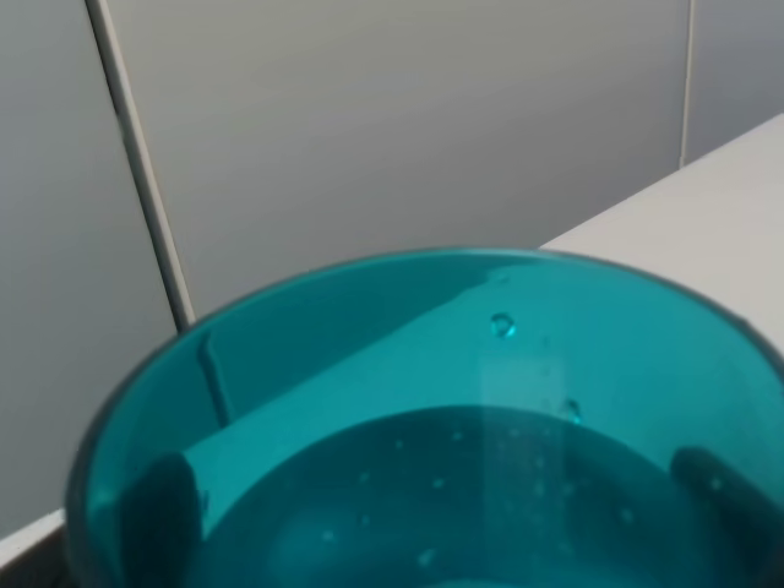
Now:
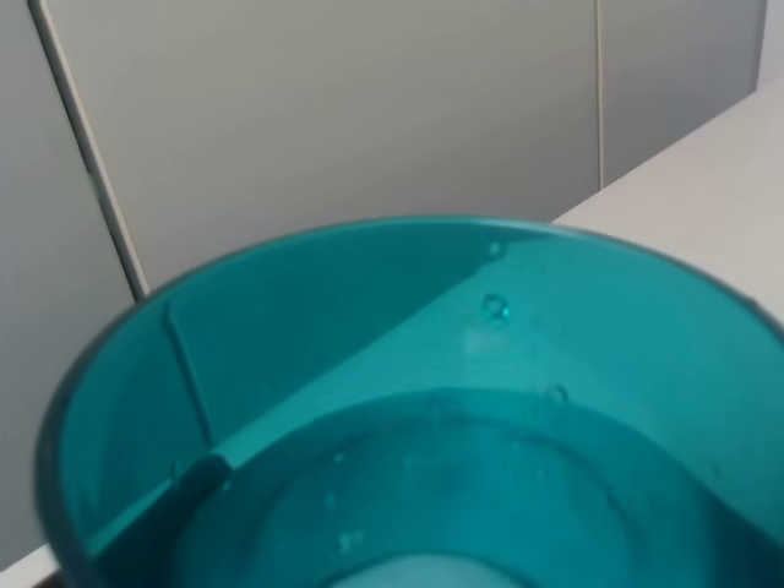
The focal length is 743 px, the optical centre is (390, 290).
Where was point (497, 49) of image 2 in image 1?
out of view
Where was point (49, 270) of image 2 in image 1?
[56, 198]
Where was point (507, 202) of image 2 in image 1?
[583, 169]
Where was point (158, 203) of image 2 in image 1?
[190, 129]
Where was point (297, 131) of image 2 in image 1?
[356, 57]
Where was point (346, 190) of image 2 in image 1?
[406, 136]
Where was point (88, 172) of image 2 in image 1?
[109, 80]
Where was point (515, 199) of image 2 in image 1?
[591, 165]
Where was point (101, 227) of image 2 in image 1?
[120, 151]
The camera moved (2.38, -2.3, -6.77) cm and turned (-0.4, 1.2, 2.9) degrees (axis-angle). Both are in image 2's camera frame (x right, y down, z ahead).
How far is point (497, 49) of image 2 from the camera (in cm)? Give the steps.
Same point in image 1: out of view, so can't triangulate
Depth by eye: about 48.9 cm
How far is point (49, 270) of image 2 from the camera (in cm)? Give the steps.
Same point in image 1: (56, 198)
Lens distortion: small
With the camera's turn undone = (56, 198) rotated by (0.4, -1.2, -2.9) degrees = (32, 209)
Shift in y = 209 - 270 = -61 px
Pixels from centre = 209 - 290 = -81 px
Depth = (focal length * move down - pixels from centre * move ahead) / shift = (743 * (-2.3) - (-81) * (-6.77)) / (-61) = (-1708.9 - 548.37) / (-61) = -2257.27 / (-61) = 37.0 cm
